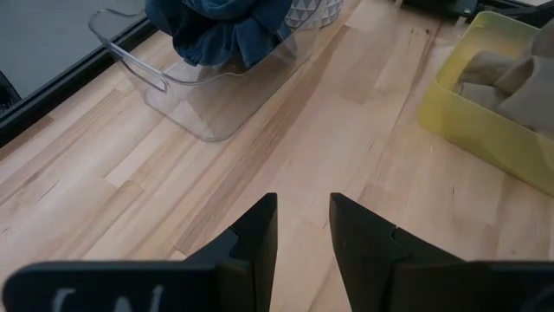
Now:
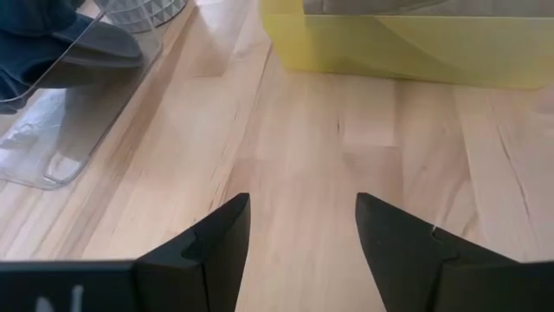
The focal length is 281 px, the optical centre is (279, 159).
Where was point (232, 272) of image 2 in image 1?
on the gripper
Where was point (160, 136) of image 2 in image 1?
[304, 135]
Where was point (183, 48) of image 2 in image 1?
[330, 62]
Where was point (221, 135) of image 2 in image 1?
[356, 157]
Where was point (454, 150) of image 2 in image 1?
[540, 249]
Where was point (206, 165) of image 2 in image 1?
[341, 177]
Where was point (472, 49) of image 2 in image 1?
out of view
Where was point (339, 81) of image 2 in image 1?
[460, 153]
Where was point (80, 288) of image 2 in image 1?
on the gripper
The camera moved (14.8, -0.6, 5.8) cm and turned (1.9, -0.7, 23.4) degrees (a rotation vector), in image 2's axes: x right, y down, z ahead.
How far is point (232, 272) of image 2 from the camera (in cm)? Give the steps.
Same point in image 1: it moves with the camera, so can't triangulate
Estimated depth ≈ 8.1 cm
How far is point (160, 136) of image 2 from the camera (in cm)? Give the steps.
Same point in image 1: (304, 135)
Lens distortion: small
With the camera's turn undone = (304, 135) rotated by (-1.9, 0.7, -23.4) degrees = (298, 135)
Disparity in x = 298 − 160 = 138 px
Pixels from centre = 298 − 279 = 19 px
Depth = (focal length × move right − pixels from centre × move ahead) ÷ disparity = (281 × 14.8 − 19 × 5.8) ÷ 138 = (4158.8 − 110.2) ÷ 138 = 4048.6 ÷ 138 = 29.3 cm
